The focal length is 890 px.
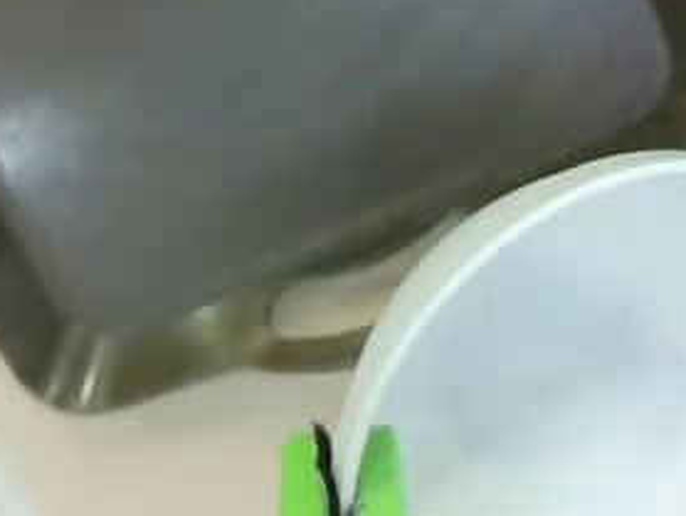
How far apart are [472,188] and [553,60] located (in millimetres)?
53

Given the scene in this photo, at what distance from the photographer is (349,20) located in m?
0.292

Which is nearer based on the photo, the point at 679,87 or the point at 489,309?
the point at 489,309

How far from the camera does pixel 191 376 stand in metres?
0.335

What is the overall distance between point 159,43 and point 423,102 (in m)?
0.093

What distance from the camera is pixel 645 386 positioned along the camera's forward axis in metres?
0.166

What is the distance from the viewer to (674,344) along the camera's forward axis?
162 millimetres

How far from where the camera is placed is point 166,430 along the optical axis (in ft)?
1.165

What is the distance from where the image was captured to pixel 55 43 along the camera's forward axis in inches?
11.61

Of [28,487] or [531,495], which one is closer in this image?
[531,495]

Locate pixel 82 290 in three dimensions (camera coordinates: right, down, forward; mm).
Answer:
(-99, 14, 332)

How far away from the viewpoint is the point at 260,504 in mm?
366

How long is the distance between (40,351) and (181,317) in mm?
59

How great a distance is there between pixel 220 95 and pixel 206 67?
0.011m

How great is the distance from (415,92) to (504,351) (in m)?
0.157

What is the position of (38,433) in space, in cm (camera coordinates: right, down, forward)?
(-12.6, 7.6, 35.8)

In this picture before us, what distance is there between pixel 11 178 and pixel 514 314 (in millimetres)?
221

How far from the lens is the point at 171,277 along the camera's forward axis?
12.98 inches

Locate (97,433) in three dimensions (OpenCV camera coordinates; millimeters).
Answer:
(-100, 74, 357)

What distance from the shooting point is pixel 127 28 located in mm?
293

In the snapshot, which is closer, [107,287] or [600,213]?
[600,213]
